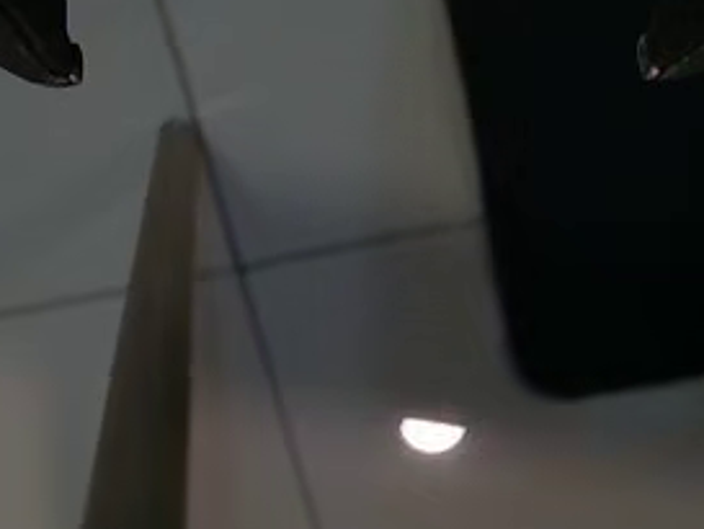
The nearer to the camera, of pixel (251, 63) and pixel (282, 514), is pixel (251, 63).
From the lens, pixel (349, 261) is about 711 mm away.
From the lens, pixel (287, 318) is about 735 mm away.
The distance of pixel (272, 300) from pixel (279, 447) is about 123 mm.
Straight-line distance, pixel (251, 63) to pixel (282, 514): 359 mm.
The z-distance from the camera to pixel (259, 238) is 708 mm.
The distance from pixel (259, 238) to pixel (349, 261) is 64 mm.
